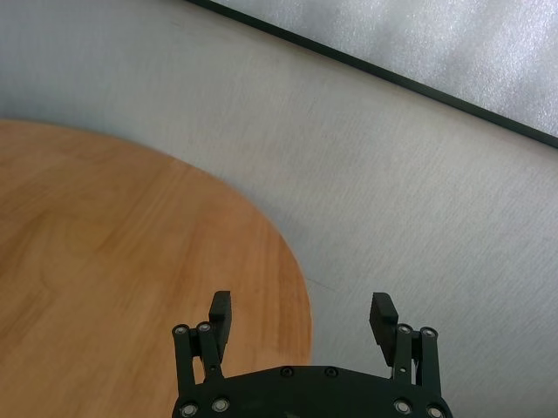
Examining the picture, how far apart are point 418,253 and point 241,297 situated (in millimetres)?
325

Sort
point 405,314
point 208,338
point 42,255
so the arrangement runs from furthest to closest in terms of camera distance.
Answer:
point 405,314
point 42,255
point 208,338

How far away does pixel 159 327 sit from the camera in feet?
0.98

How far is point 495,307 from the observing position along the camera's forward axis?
0.55 metres

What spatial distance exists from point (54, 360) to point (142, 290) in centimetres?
9.3

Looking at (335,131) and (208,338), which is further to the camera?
(335,131)

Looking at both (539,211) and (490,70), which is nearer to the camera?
(490,70)

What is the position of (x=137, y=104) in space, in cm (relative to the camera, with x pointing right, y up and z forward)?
(-23.9, 17.9, 57.7)

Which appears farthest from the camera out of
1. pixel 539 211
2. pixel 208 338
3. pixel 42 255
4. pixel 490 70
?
pixel 539 211

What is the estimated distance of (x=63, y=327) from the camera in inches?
10.56

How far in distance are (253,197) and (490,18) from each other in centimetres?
40.1

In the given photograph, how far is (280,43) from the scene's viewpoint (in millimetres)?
481

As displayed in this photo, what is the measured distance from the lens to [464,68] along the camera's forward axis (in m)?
0.42

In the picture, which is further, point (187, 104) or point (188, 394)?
point (187, 104)

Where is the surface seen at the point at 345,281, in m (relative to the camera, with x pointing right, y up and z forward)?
(0.118, -0.125, 0.608)

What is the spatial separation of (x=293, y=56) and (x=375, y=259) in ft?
1.13

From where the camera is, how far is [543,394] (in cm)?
59.5

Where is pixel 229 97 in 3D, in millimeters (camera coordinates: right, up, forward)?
(-76, 175, 532)

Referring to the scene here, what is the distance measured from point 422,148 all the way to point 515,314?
31.9 cm

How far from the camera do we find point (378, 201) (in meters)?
0.54

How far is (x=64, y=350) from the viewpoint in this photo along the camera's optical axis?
9.98 inches

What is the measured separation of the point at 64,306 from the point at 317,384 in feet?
0.86

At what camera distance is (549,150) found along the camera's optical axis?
0.44 m
